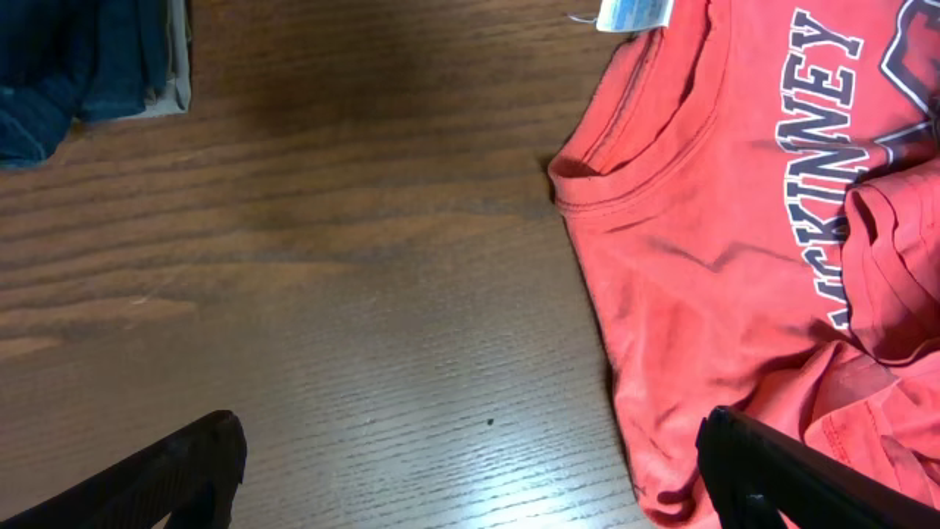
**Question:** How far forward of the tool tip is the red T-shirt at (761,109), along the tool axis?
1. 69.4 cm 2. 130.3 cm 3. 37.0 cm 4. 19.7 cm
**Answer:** 4.

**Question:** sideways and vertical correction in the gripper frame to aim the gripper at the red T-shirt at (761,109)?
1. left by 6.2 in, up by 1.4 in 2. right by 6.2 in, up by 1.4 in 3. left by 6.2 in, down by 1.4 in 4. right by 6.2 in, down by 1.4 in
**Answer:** 2.

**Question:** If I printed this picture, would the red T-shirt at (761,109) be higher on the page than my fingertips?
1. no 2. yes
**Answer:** 2.

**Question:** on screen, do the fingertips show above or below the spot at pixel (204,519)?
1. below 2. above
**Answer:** 2.

